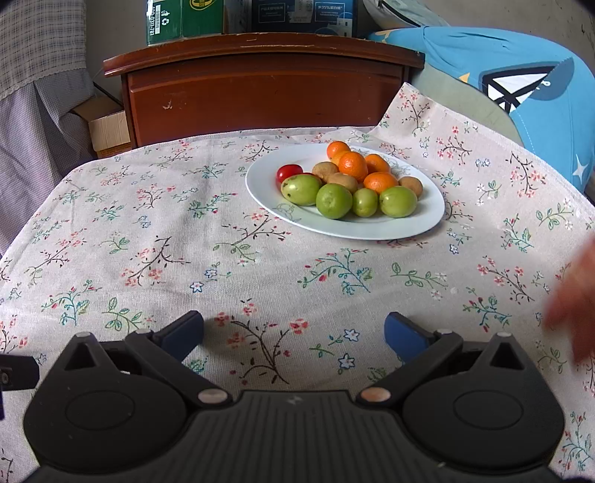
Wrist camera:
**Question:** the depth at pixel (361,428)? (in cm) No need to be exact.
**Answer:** 5 cm

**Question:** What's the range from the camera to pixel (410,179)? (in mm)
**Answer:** 253 mm

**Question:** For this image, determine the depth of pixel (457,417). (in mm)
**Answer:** 44 mm

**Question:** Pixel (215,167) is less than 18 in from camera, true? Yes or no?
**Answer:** yes

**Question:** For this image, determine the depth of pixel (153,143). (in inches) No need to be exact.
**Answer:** 15 in

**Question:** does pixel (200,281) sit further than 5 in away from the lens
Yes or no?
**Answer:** yes

